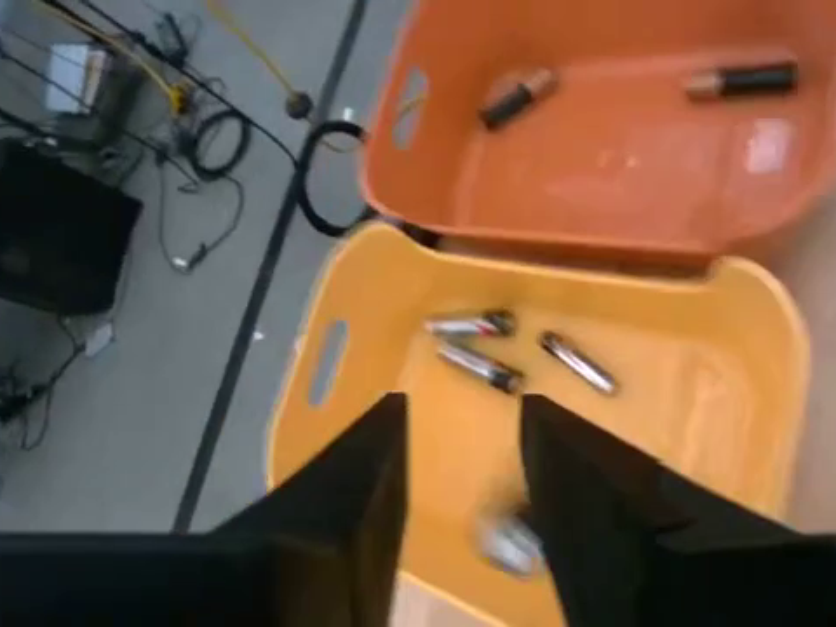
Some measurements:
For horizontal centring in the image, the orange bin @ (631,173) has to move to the left.
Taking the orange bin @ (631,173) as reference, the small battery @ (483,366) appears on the left side in the photo.
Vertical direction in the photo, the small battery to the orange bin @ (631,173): up.
